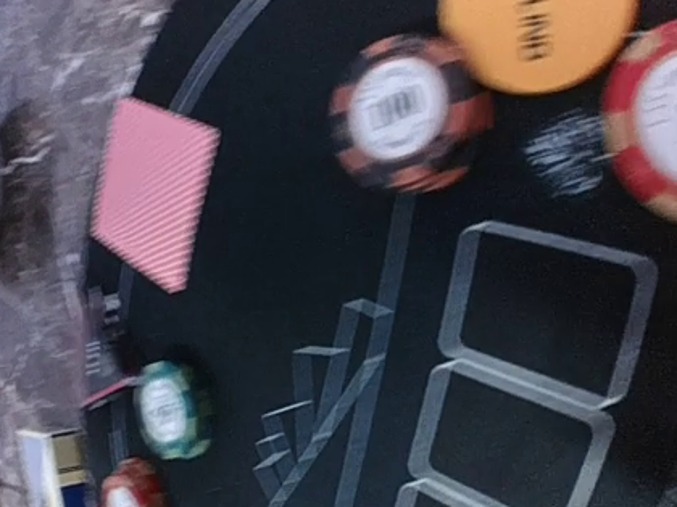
- less depth (the dark striped chip located at [410, 111] vs point [36, 456]): the dark striped chip located at [410, 111]
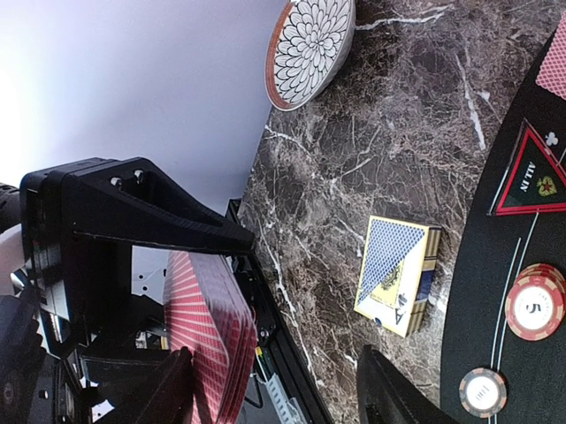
- less depth (the triangular all-in marker located at [531, 172] vs point [84, 96]): the triangular all-in marker located at [531, 172]
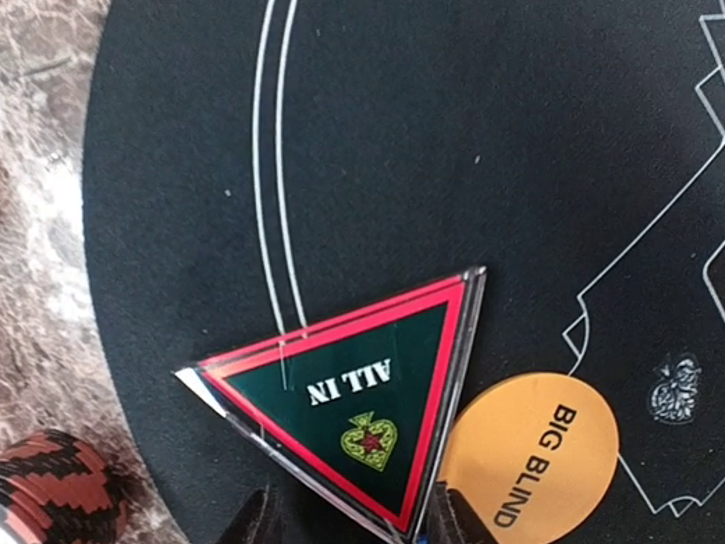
- less depth (point [625, 208] vs point [66, 522]): point [66, 522]
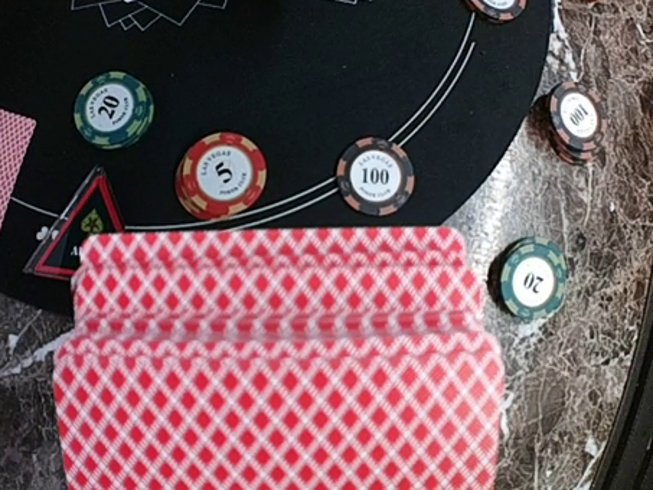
- less depth (point [54, 428] vs the red-backed deck located at [271, 421]): the red-backed deck located at [271, 421]
